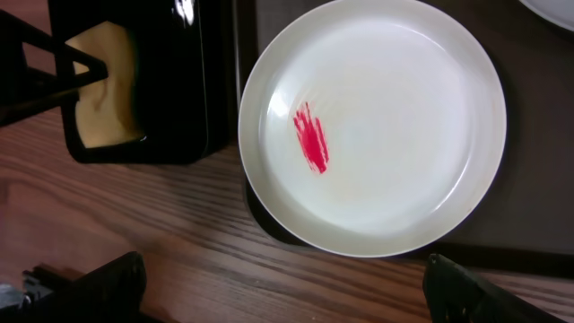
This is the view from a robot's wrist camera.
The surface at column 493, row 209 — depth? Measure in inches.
7.8 inches.

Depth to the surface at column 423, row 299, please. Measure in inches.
8.9 inches.

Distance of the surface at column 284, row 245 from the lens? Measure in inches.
10.5 inches.

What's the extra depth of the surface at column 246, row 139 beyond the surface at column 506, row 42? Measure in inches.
2.5 inches.

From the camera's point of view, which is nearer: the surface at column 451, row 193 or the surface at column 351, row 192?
The surface at column 451, row 193.

